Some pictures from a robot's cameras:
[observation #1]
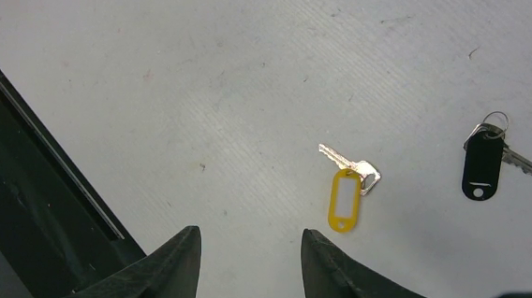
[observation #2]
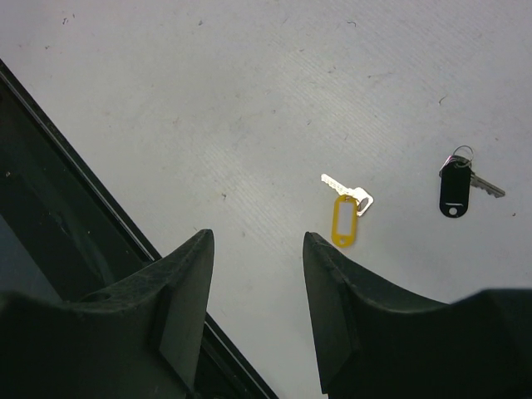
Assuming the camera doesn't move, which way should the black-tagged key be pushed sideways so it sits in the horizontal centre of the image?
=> left
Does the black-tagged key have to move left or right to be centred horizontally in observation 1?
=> left
